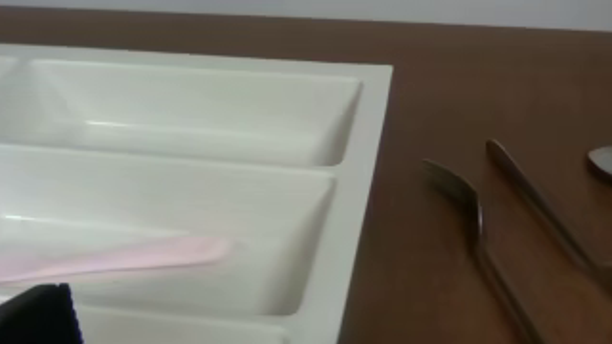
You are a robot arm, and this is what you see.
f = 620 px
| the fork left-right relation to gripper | Right |
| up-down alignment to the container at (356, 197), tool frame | Down 10 centimetres |
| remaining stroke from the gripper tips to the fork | 18 centimetres |
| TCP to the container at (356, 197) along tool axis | 18 centimetres |
